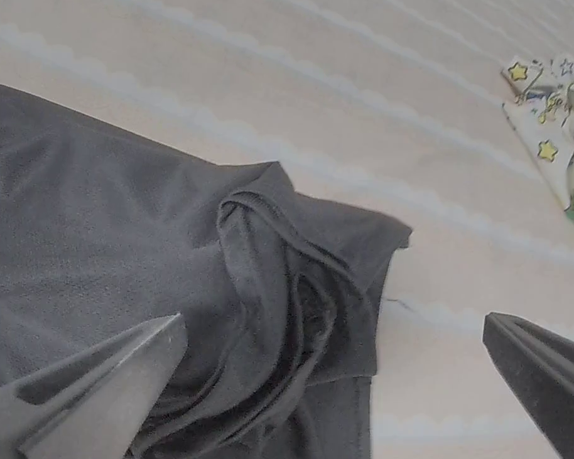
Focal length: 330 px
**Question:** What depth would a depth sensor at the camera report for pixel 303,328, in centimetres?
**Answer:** 17.0 cm

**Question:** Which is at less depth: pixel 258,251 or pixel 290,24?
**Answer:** pixel 258,251

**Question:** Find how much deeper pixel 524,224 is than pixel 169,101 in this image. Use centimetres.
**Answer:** 5.2 cm

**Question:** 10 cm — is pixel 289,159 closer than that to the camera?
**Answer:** no

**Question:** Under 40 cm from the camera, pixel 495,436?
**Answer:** yes

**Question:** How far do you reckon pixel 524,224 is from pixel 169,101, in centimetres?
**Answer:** 30.9 cm

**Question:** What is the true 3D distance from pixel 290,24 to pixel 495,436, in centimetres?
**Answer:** 36.6 cm

